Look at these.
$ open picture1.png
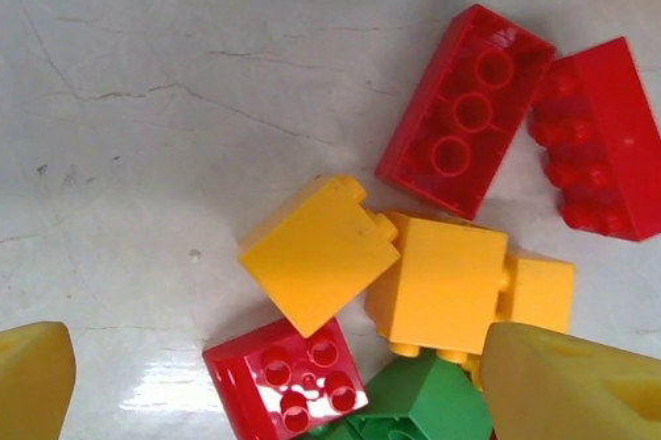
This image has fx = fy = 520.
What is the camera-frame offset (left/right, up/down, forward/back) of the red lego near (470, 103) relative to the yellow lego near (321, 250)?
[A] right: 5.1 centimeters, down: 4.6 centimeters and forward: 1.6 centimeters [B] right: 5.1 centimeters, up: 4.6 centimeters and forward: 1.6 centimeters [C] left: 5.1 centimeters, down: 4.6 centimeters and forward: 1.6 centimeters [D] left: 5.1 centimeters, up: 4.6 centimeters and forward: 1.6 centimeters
[B]
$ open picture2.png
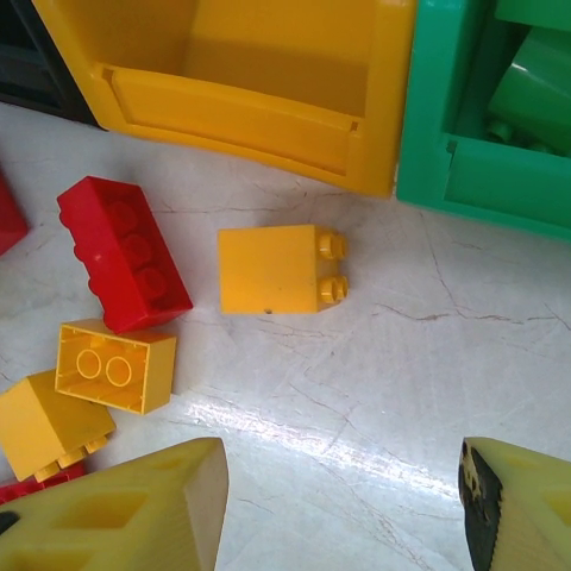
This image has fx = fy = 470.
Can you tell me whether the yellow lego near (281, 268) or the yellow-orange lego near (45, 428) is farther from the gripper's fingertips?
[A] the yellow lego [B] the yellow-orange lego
[B]
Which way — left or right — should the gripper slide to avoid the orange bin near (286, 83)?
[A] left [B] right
[B]
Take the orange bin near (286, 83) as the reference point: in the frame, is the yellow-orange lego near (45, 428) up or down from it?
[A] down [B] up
[A]
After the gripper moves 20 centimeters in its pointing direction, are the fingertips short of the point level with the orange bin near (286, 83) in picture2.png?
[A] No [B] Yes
[A]
